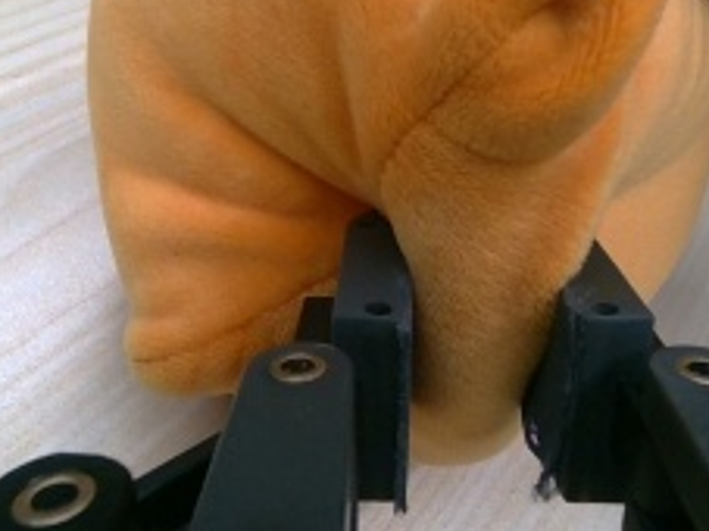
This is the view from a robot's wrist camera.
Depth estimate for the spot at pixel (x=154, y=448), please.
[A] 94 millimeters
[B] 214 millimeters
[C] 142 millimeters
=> C
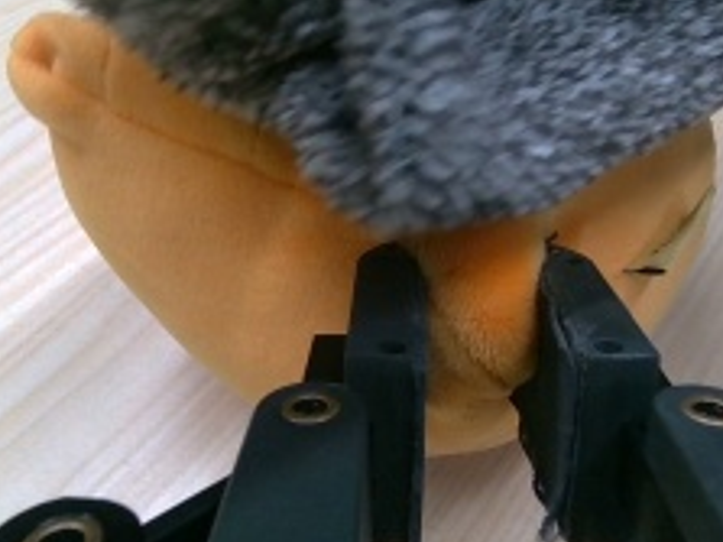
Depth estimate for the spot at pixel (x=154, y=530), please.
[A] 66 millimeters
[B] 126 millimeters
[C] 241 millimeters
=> A
